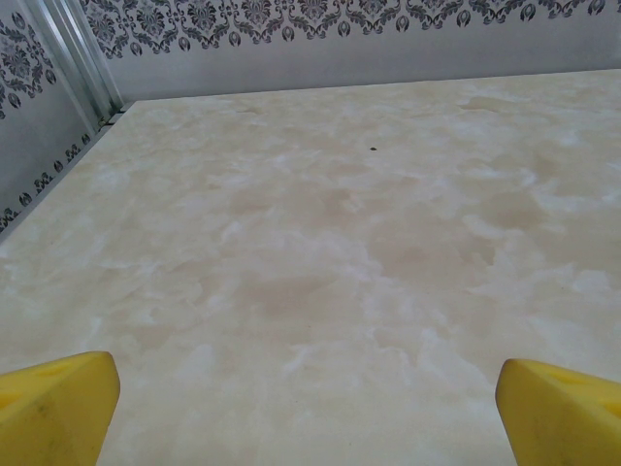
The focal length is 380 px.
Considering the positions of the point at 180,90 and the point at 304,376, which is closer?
the point at 304,376

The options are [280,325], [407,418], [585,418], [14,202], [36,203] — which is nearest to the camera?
[585,418]

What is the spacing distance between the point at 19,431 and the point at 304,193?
0.223 m

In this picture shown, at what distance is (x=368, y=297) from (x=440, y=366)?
0.161 feet

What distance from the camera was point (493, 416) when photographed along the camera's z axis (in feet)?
0.498

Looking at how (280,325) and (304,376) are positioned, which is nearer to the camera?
(304,376)

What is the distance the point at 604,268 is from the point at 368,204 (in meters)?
0.133

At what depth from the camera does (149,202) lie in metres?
0.288

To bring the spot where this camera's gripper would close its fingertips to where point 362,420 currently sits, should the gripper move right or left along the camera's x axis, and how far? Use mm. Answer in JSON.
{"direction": "right", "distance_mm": 23}

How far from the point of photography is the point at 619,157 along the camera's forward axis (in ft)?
0.850

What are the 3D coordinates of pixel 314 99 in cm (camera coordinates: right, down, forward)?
(1.1, -13.7, 38.1)

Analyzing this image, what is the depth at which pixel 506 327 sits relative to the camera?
0.588ft

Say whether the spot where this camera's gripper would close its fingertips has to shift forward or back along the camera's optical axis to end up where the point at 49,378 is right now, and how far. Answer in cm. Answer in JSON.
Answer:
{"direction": "back", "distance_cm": 1.8}

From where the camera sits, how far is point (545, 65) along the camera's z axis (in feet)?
1.297

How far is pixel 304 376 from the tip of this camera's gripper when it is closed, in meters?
0.086

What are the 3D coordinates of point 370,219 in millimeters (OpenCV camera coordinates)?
(42, -10, 245)

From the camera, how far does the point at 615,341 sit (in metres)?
0.168

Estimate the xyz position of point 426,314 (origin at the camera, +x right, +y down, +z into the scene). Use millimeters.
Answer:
(61, 39, 190)

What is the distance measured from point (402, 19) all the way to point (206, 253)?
31.6 centimetres

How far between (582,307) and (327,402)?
0.131m

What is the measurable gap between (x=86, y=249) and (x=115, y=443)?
141mm

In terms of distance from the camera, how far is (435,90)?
36.3cm

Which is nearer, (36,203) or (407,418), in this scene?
(407,418)

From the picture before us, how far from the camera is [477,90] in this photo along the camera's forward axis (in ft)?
1.161

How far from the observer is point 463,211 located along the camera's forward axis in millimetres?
239

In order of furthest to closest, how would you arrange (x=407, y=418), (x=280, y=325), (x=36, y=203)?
1. (x=36, y=203)
2. (x=280, y=325)
3. (x=407, y=418)

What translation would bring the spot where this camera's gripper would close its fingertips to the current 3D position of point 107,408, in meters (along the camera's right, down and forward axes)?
(-0.048, 0.007, -0.003)
